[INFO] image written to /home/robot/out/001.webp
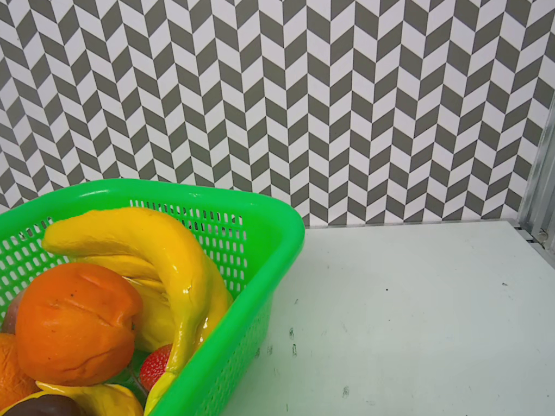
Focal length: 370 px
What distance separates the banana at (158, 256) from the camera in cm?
23.4 cm
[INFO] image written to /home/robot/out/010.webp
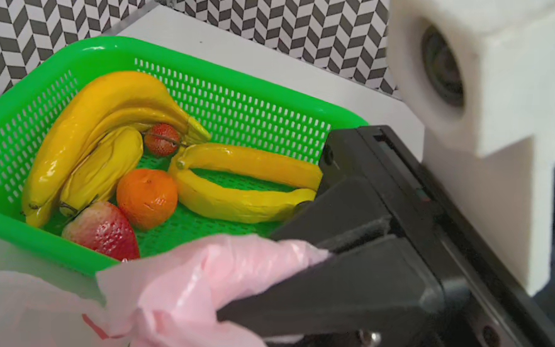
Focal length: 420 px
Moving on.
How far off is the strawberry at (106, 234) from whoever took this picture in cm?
36.4 cm
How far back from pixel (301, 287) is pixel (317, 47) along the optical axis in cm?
59.0 cm
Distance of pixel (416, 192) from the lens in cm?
14.3 cm
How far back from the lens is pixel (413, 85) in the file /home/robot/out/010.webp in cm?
9.8 cm
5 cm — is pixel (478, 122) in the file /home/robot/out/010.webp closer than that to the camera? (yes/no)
no
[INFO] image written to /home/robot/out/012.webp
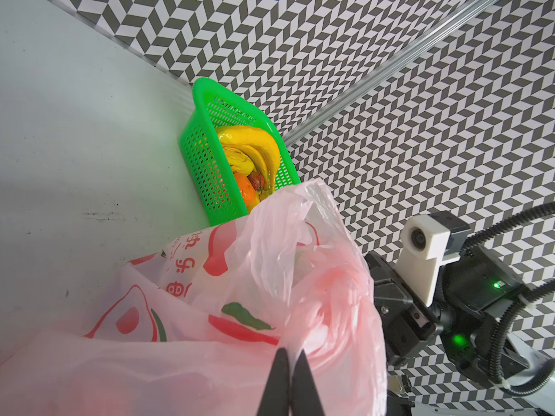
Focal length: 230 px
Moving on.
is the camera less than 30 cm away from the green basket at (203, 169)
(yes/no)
no
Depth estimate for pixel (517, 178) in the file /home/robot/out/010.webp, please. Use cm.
10.4 cm
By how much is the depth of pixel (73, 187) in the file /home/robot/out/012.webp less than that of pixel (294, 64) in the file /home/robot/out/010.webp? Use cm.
40.6 cm
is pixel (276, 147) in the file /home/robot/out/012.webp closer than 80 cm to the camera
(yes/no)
yes
